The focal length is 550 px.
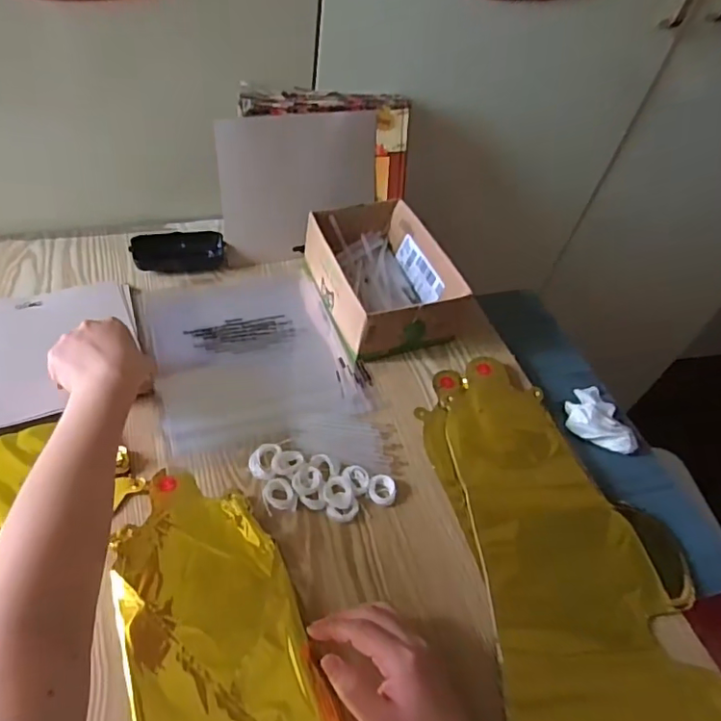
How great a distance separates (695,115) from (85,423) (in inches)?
48.90

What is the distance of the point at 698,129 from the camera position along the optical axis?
1.163 meters

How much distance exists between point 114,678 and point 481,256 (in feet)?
2.858

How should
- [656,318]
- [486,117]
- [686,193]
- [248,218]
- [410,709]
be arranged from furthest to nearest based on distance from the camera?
[656,318] > [686,193] > [486,117] > [248,218] > [410,709]

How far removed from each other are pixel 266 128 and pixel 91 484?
0.476 metres

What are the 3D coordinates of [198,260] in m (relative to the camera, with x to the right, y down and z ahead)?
(-0.206, -0.123, 0.677)

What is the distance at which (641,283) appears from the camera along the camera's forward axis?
4.427ft

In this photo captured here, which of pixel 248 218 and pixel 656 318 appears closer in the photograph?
pixel 248 218

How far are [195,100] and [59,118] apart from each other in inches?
6.29

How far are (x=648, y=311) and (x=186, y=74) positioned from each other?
1.141 meters

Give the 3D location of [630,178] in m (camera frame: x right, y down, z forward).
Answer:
(0.561, -0.381, 1.284)

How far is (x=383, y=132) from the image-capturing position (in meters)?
0.701

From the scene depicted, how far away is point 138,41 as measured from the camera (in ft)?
1.992

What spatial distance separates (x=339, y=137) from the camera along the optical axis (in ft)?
2.240

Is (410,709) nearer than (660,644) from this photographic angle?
Yes

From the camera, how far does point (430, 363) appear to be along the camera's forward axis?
2.056 feet

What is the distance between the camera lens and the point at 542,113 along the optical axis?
0.895 m

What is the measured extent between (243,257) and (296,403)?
233 millimetres

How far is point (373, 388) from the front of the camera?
1.934 feet

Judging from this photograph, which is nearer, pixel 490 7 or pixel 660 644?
pixel 660 644

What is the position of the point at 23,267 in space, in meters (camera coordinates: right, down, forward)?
(-0.410, -0.112, 0.629)

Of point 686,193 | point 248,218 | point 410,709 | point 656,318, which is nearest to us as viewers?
point 410,709

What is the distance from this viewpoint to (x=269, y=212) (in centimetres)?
68.7
